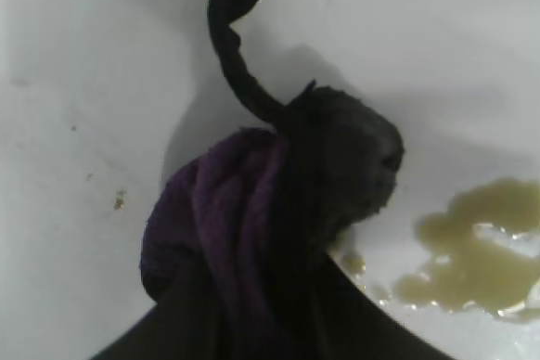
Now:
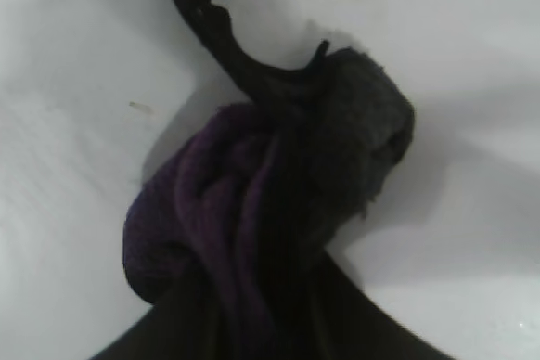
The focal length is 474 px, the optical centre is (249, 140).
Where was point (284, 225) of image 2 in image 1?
moved
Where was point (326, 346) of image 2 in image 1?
on the gripper
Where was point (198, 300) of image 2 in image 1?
on the gripper
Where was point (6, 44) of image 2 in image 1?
out of view
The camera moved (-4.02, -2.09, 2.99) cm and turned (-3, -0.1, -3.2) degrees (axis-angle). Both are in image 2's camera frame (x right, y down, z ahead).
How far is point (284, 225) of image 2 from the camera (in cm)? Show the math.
Same point in image 1: it moved, so can't triangulate
Estimated depth ≈ 8.8 cm
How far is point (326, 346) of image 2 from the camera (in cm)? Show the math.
Same point in image 1: it moves with the camera, so can't triangulate
Estimated depth ≈ 6.9 cm
